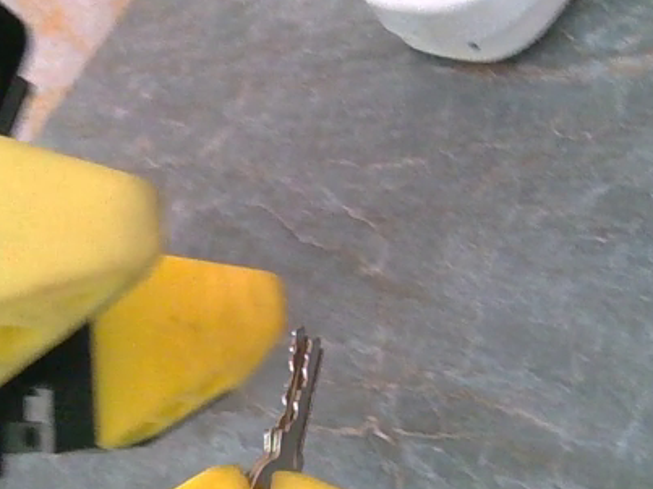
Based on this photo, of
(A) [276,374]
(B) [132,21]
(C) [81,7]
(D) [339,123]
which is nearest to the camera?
(A) [276,374]

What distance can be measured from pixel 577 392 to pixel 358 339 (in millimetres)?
87

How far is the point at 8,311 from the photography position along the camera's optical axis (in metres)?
0.09

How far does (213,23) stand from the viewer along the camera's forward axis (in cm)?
44.8

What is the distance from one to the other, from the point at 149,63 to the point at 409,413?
0.35 metres

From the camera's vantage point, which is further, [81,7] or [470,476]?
[81,7]

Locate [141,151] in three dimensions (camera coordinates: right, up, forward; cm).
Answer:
(-12.7, 6.4, 42.8)

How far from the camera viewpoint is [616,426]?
199mm

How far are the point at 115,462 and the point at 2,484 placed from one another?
0.10 meters

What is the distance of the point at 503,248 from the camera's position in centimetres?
24.7

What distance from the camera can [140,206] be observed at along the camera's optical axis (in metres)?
0.10

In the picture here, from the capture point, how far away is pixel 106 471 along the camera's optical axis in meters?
0.31

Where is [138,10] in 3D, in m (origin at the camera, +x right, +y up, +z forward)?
(-0.160, 0.199, 0.531)

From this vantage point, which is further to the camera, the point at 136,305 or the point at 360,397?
the point at 360,397

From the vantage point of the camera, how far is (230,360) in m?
0.16

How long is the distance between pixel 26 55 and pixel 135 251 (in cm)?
11.8

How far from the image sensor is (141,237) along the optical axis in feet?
0.32

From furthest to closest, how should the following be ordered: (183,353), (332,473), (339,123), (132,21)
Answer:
(132,21) > (339,123) > (332,473) > (183,353)

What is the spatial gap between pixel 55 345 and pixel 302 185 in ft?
0.57

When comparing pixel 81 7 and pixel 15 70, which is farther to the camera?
pixel 81 7

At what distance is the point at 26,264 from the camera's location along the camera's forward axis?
8.7 centimetres

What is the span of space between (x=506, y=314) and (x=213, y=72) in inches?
10.68

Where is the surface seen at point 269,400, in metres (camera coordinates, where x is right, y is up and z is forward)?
(-0.025, -0.068, 0.274)
